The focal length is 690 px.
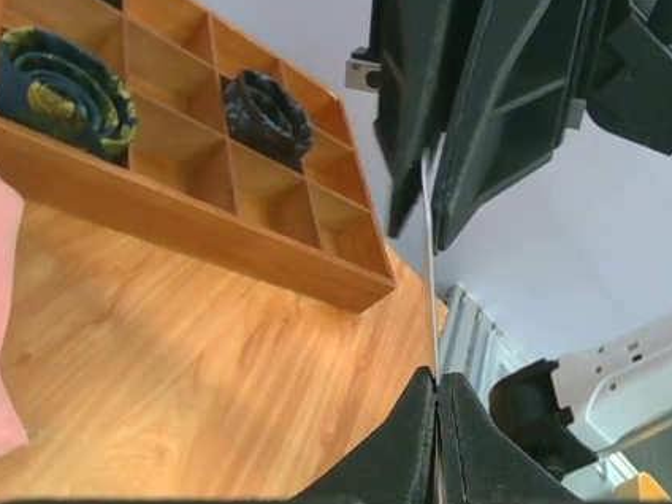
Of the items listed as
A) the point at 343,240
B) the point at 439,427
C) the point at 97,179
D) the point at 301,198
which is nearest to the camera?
the point at 439,427

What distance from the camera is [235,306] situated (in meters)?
0.535

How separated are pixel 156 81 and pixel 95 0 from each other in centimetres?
7.1

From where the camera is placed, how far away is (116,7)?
573 mm

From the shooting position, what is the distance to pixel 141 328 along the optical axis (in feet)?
1.515

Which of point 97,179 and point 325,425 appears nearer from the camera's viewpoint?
point 97,179

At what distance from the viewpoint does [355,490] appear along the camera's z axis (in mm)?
81

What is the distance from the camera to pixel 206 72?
603mm

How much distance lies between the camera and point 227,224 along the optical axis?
51.0 cm

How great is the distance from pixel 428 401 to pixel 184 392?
360 mm

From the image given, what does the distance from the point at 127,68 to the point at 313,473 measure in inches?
12.84

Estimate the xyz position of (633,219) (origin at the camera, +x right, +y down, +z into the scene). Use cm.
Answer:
(33.8, -3.8, 74.1)

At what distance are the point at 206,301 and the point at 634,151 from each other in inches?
18.86

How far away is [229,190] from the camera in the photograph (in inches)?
21.05

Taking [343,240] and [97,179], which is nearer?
[97,179]

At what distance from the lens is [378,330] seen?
65.5cm

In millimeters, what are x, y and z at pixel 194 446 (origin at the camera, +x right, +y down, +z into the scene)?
(-86, 120, 435)

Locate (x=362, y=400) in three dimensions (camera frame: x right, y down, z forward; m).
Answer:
(0.023, 0.125, 0.576)

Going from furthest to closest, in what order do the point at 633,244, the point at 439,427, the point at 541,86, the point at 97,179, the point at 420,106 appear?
1. the point at 633,244
2. the point at 97,179
3. the point at 541,86
4. the point at 420,106
5. the point at 439,427

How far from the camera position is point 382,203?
81.7cm

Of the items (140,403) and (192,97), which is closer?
(140,403)

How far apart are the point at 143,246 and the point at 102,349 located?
9.6 cm

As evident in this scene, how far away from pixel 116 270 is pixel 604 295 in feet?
1.863
